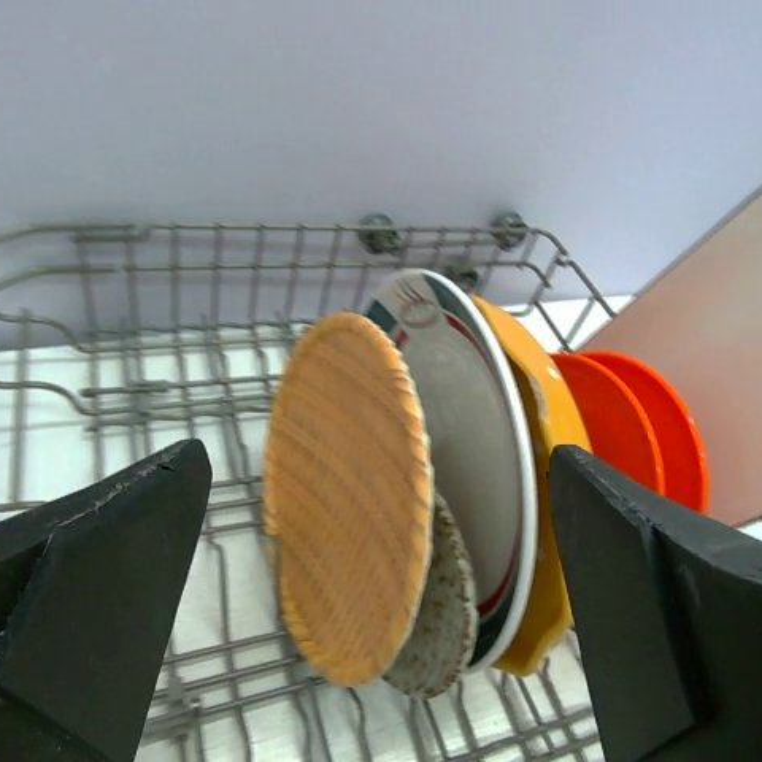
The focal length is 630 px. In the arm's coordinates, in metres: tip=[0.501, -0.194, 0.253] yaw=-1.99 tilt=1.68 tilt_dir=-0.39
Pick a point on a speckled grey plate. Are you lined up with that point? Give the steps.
Speckled grey plate: pixel (450, 611)
Where the gripper would land if lowered straight down: (276, 743)
Error right in the picture ~ 0.057 m
Error up in the picture ~ 0.023 m
Picture right, in the arm's axes = (cos(yaw), sin(yaw)) = (cos(-1.99), sin(-1.99)) = (-0.407, -0.913)
Picture up, in the arm's axes = (-sin(yaw), cos(yaw)) = (0.913, -0.407)
Move = error right * picture right + error up * picture up = 0.057 * (-0.407, -0.913) + 0.023 * (0.913, -0.407) = (-0.002, -0.061) m
Goal = tip + move = (0.501, -0.194) + (-0.002, -0.061) = (0.499, -0.255) m
Distance to move = sqrt((-0.002)**2 + (-0.061)**2) = 0.061 m
Lined up (within 0.02 m)? 0.061 >= 0.02, so no
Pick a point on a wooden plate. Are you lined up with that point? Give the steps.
Wooden plate: pixel (346, 492)
Where the gripper would land if lowered straight down: (276, 743)
Error right in the picture ~ 0.012 m
Error up in the picture ~ 0.084 m
Picture right, in the arm's axes = (cos(yaw), sin(yaw)) = (cos(-1.99), sin(-1.99)) = (-0.407, -0.913)
Picture up, in the arm's axes = (-sin(yaw), cos(yaw)) = (0.913, -0.407)
Move = error right * picture right + error up * picture up = 0.012 * (-0.407, -0.913) + 0.084 * (0.913, -0.407) = (0.072, -0.045) m
Goal = tip + move = (0.501, -0.194) + (0.072, -0.045) = (0.573, -0.239) m
Distance to move = sqrt(0.072**2 + (-0.045)**2) = 0.085 m
Lined up (within 0.02 m)? 0.085 >= 0.02, so no
